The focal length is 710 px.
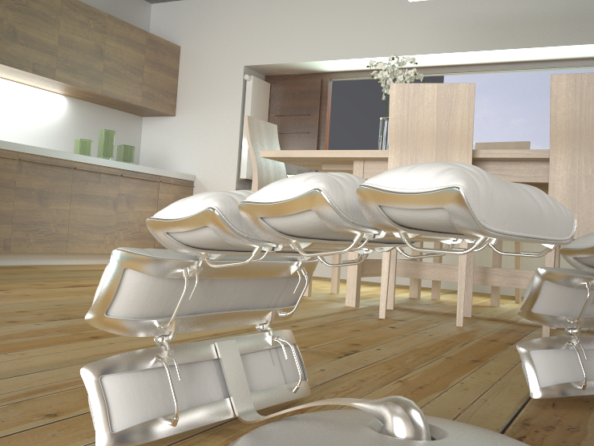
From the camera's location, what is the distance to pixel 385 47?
5.66 metres

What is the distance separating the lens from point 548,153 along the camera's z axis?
3.00 meters

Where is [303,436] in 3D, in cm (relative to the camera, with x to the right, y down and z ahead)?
(1, 30, 102)

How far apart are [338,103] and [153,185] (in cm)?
179

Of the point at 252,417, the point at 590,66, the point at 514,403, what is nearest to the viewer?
the point at 252,417

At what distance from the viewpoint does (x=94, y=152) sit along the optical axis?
609cm

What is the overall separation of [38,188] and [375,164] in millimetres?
2447

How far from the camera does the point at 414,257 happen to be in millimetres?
1251

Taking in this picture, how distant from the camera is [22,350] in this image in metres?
1.77

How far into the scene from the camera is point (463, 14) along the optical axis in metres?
5.40

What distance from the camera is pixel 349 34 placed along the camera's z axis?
5.80 m

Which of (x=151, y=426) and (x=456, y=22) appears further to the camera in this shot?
(x=456, y=22)

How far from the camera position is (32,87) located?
5.40 m

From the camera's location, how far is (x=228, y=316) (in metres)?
1.24

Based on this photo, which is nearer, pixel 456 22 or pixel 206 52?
pixel 456 22

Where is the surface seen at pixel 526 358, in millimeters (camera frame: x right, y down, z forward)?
(507, 300, 1629)

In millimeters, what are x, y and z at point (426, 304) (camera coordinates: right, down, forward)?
(707, 442, 3964)

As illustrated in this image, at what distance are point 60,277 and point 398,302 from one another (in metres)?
1.91

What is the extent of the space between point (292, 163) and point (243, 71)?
2574mm

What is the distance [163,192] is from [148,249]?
5.02 m

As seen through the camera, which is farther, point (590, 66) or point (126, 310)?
point (590, 66)

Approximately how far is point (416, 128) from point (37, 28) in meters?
3.15

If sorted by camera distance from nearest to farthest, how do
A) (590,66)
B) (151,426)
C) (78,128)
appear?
(151,426)
(590,66)
(78,128)
